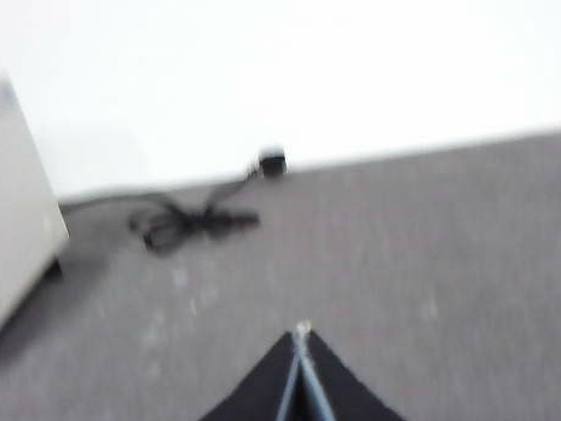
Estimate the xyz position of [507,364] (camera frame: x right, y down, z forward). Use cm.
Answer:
(15.6, 10.6, 36.6)

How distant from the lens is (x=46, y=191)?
57.0cm

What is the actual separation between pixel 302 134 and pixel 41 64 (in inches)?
13.80

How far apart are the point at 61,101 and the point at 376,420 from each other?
0.755m

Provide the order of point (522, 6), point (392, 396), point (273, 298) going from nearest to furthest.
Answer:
1. point (392, 396)
2. point (273, 298)
3. point (522, 6)

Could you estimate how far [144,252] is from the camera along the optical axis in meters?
0.617

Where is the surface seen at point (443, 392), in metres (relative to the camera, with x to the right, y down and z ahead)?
(0.108, 0.121, 0.352)

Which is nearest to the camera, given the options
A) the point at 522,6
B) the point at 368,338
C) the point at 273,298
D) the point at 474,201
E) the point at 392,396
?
the point at 392,396

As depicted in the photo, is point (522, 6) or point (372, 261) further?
point (522, 6)

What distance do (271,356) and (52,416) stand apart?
1.129 ft

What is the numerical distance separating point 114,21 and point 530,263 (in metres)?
0.562

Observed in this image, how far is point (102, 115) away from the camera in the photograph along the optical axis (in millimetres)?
759

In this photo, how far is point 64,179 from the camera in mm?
804

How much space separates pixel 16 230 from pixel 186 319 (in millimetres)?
177

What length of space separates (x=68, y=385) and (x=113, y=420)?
0.065 meters

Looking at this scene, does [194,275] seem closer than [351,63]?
Yes

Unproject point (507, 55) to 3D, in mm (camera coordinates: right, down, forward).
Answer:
(295, -202, 712)

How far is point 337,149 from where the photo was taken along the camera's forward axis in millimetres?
777

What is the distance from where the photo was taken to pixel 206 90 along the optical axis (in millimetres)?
742

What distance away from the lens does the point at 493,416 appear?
327 millimetres

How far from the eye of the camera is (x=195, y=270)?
55.9 centimetres

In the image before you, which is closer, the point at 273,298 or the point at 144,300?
the point at 273,298

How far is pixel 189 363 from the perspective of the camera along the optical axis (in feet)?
1.383
